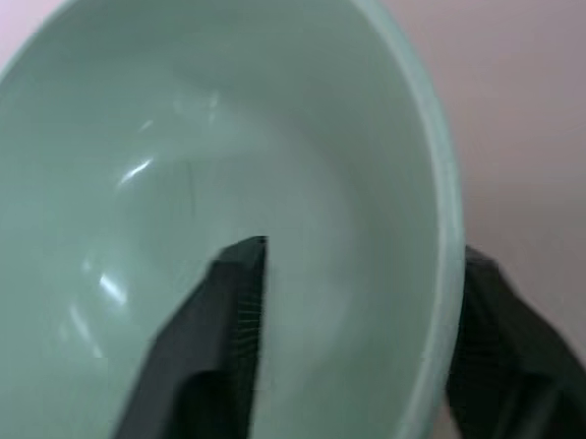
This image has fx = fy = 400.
(1) Relative to the camera, is the spot at 68,185 nearer than the spot at 444,346?
Solution: no
(2) Report the depth value at the green bowl at pixel 232,170.
Solution: about 12.7 centimetres
(3) What distance is the spot at 282,202 from the camera at?
Solution: about 11.8 centimetres
(4) How far is the spot at 411,115 from the green bowl at pixel 232,170?
Solution: about 7.2 centimetres
(5) When you look at this photo, can you tell me which of the two, the spot at 90,269 or the spot at 240,274, is positioned farther away from the camera that took it?
Solution: the spot at 90,269
